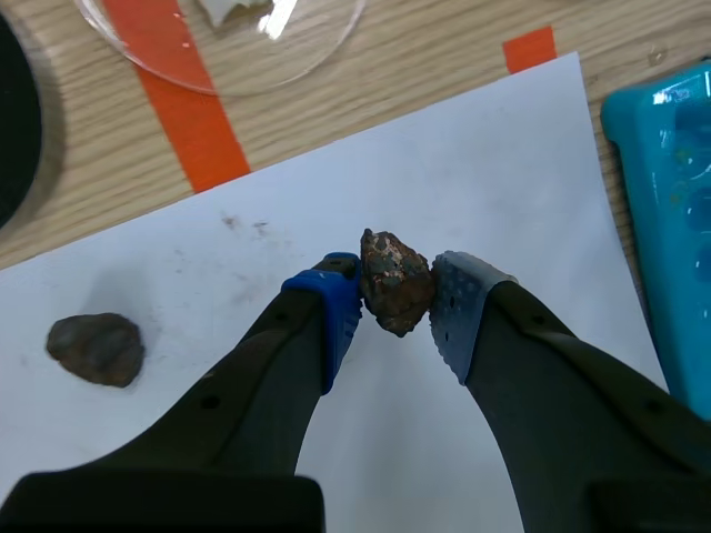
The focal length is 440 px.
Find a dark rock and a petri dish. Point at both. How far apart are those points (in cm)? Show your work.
Dark rock: pixel (100, 349), depth ≈ 12.9 cm
Petri dish: pixel (270, 43), depth ≈ 13.5 cm
Gap in the image plane ≈ 10.7 cm
Depth gap = 13.5 - 12.9 = 0.6 cm
Distance = √(gap in the image plane² + depth gap²) = √(10.7² + 0.6²) = 10.7 cm
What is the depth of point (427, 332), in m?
0.162
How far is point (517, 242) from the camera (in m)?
0.162
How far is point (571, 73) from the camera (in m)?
0.153
